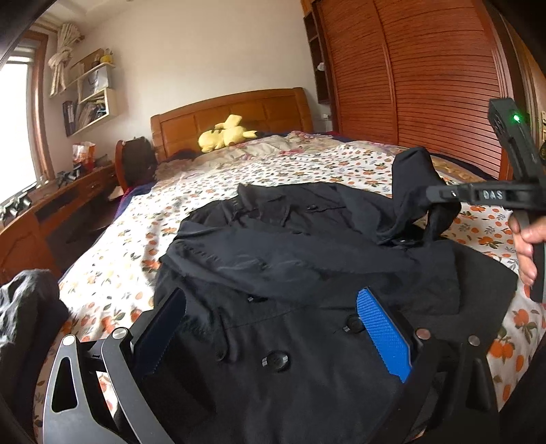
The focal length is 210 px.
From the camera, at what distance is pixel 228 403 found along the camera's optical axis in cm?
14.7

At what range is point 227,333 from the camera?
22.3 cm

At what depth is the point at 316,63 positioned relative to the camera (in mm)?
1646

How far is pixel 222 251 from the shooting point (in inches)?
15.08

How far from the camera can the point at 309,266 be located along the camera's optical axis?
0.294 meters

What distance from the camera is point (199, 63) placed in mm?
1474

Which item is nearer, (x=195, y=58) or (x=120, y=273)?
(x=120, y=273)

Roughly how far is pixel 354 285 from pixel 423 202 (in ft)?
0.473

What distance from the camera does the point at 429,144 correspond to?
0.780 metres

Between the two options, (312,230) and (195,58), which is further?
(195,58)

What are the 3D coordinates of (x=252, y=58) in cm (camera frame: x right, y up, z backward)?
(-19.8, 169.8, -157.5)

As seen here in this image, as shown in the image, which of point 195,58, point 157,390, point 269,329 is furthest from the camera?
point 195,58

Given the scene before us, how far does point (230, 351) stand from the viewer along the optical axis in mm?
200

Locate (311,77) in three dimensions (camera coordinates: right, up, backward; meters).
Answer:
(0.413, 1.615, -1.782)

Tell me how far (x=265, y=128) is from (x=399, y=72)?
1.301 metres

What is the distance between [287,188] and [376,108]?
1045mm

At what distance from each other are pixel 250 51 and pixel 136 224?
1988 mm
